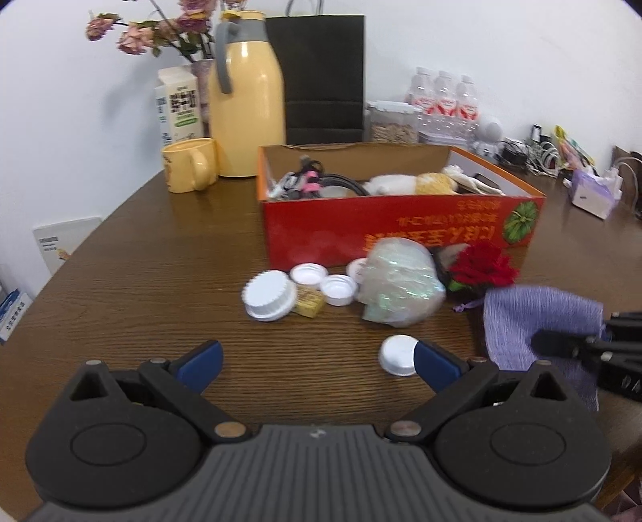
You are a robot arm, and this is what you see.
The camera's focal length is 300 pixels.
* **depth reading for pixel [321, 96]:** 56.0 cm
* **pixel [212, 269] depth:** 28.4 cm
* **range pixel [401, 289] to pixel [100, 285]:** 30.1 cm
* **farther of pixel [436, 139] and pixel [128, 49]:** Pixel [436, 139]
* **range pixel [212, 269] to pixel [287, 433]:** 24.9 cm
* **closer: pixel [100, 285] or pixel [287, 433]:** Pixel [287, 433]
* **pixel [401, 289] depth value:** 18.7 cm
